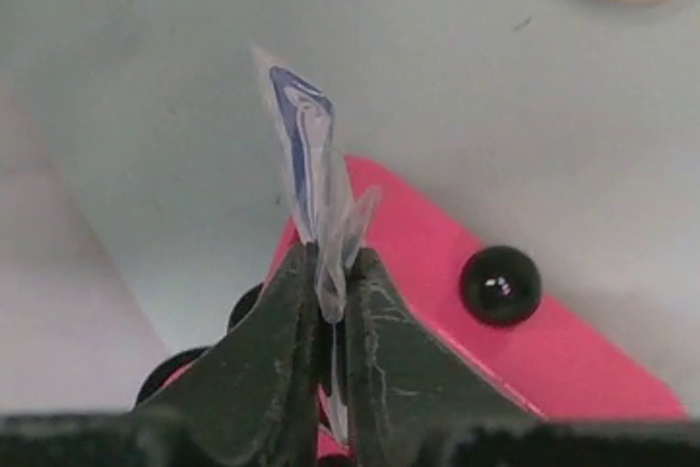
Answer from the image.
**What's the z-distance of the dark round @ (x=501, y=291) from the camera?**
299mm

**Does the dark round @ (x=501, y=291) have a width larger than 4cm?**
No

